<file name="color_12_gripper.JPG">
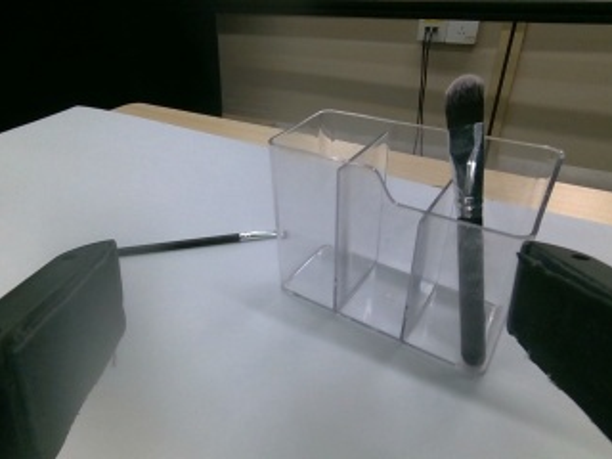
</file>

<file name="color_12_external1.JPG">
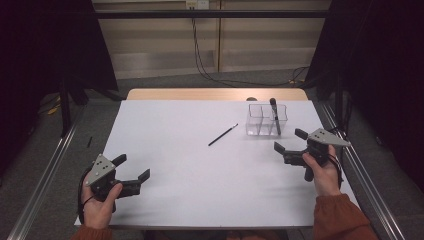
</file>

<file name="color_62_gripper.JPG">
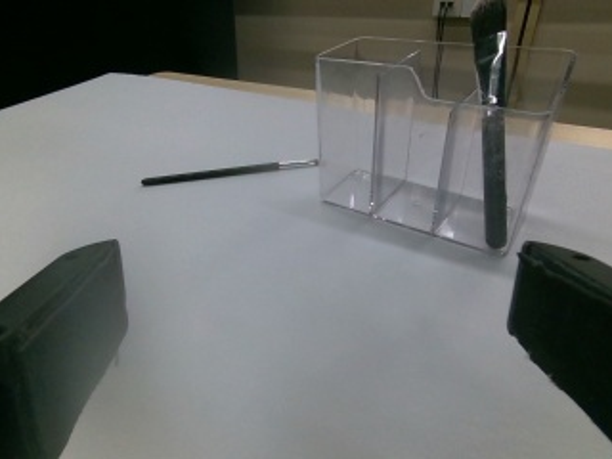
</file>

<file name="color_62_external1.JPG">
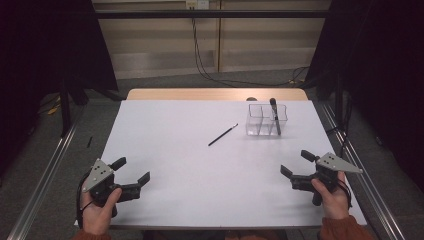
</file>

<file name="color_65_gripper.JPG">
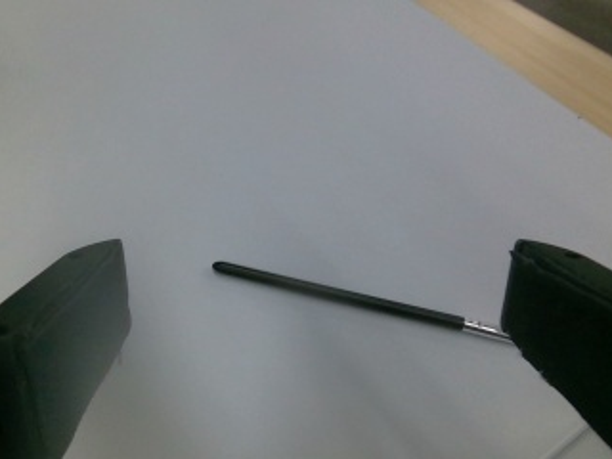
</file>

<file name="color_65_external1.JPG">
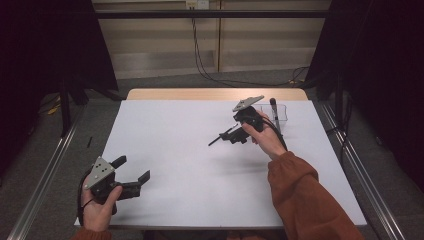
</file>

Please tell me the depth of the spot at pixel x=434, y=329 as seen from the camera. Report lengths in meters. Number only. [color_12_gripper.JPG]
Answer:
0.213
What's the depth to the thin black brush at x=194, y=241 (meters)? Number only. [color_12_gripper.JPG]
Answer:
0.307
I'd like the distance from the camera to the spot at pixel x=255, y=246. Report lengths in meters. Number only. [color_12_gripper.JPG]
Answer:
0.310
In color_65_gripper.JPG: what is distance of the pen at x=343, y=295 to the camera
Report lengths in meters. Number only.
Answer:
0.189
